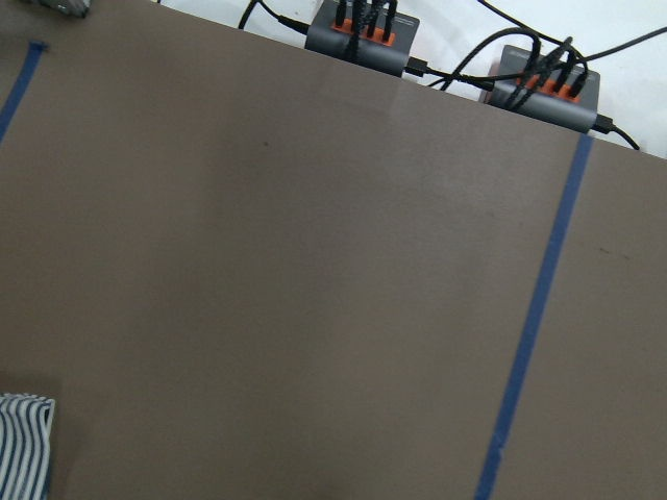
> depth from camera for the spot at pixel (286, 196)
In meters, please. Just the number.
0.339
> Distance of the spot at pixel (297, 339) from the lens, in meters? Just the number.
0.324
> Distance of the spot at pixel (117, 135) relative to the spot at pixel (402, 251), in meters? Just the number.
0.219
